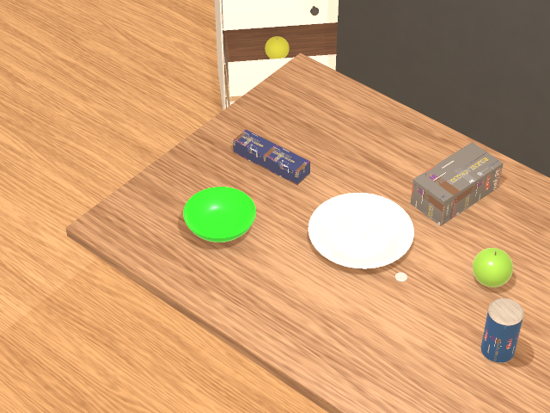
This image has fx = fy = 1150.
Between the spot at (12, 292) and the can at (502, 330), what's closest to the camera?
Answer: The can at (502, 330).
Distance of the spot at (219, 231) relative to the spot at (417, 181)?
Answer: Approx. 1.4 feet.
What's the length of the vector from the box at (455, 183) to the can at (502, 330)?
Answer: Approx. 1.4 feet.
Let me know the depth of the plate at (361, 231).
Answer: Approx. 8.1 feet.
